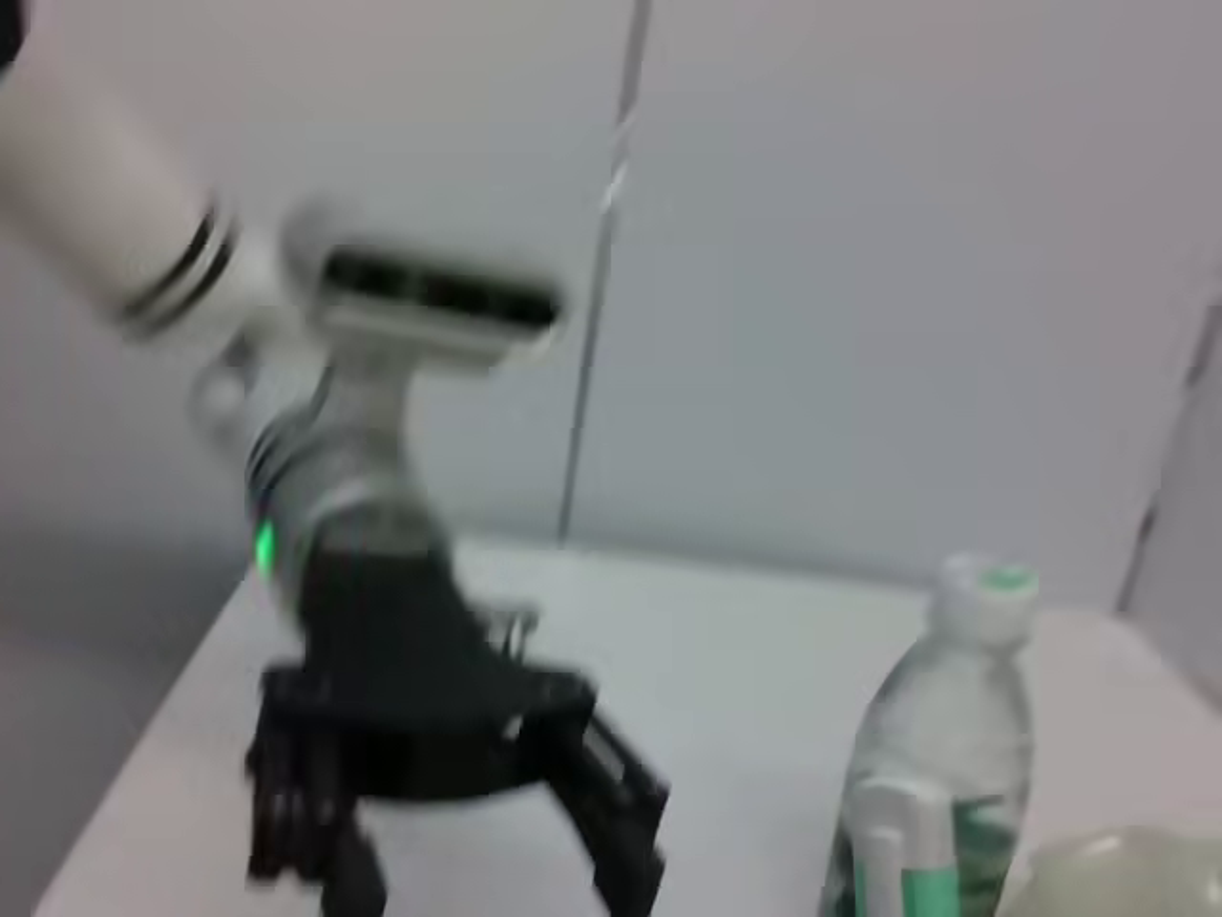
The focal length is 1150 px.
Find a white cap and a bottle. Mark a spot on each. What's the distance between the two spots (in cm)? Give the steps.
White cap: pixel (986, 597), depth ≈ 36.3 cm
Bottle: pixel (948, 717), depth ≈ 37.4 cm
Difference in the image plane ≈ 4.1 cm
Depth difference = 37.4 - 36.3 = 1.1 cm
Total distance = sqrt(difference in the image plane^2 + depth difference^2) = sqrt(4.1^2 + 1.1^2) = 4.2 cm
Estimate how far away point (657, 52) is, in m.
0.719
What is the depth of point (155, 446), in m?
0.799
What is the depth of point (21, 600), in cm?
81.7
